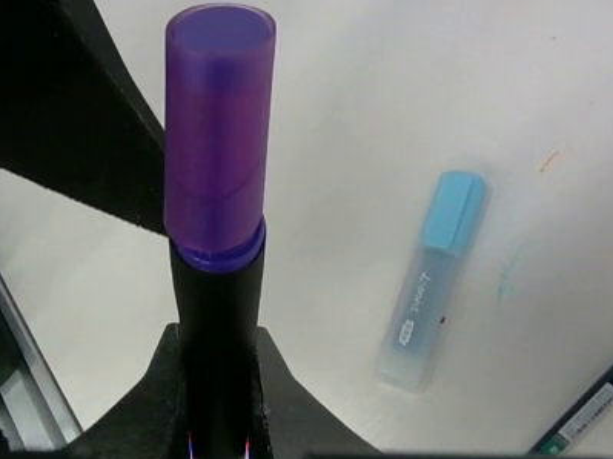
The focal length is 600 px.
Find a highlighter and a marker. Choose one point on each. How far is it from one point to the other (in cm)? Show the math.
Highlighter: at (432, 284), depth ≈ 30.2 cm
Marker: at (218, 298), depth ≈ 9.8 cm
Offset across the image ≈ 10.4 cm
Depth offset = 30.2 - 9.8 = 20.4 cm
Total distance = √(offset across the image² + depth offset²) = √(10.4² + 20.4²) = 22.9 cm
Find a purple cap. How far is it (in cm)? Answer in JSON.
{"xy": [220, 120], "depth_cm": 8.0}
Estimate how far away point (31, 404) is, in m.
0.416
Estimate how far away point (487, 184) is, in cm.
31.7
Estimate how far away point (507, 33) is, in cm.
34.1
